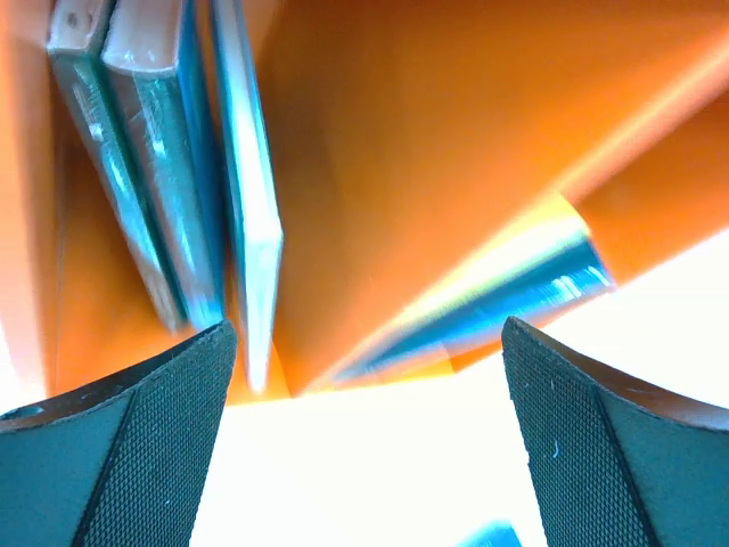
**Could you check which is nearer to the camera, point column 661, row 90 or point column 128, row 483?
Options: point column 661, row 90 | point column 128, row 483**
point column 128, row 483

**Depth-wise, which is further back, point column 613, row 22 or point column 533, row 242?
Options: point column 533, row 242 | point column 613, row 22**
point column 533, row 242

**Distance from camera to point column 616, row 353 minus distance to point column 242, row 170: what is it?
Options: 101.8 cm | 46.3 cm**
46.3 cm

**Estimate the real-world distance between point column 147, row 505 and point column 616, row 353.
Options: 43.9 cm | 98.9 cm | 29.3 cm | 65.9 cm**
65.9 cm

